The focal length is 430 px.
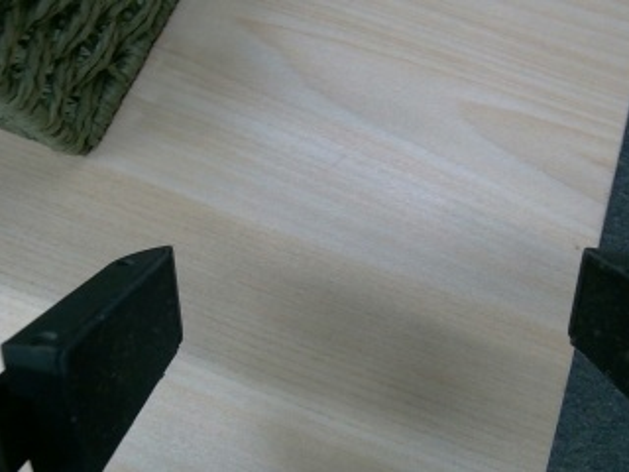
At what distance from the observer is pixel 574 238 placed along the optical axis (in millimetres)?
138

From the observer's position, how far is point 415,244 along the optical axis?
0.454ft

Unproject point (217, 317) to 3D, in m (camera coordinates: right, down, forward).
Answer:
(-0.030, 0.025, 0.135)

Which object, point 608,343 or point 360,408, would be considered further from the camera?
point 360,408

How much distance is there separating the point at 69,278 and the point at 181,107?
0.067 m

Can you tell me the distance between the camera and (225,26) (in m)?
0.158

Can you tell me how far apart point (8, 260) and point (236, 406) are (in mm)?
87

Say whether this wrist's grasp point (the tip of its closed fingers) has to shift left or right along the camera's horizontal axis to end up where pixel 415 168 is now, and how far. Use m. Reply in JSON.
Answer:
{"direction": "right", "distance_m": 0.020}

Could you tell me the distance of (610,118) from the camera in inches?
5.77

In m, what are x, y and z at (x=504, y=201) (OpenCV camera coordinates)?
(0.064, -0.012, 0.141)

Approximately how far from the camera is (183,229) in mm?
142

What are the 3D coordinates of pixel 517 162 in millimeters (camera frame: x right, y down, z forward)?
(70, -26, 144)

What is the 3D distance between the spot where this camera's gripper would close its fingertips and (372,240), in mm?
28

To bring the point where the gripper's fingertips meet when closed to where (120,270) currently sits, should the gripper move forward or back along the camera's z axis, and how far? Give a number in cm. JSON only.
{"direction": "back", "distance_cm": 3.2}

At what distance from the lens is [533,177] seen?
142mm

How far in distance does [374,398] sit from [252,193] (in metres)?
0.076

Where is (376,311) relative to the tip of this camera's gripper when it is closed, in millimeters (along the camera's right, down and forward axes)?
(5, 17, 22)

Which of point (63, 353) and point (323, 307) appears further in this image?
point (323, 307)

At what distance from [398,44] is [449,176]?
5.4 cm

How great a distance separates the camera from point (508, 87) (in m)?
0.150

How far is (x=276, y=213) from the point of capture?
0.466 feet

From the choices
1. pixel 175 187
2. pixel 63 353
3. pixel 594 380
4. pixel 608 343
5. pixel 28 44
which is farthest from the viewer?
pixel 594 380

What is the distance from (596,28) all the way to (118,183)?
0.599 feet

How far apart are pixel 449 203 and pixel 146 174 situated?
102 millimetres

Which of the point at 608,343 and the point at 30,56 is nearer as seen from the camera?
the point at 608,343

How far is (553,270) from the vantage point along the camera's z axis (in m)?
0.135

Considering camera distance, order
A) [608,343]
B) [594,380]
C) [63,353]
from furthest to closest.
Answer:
[594,380], [608,343], [63,353]
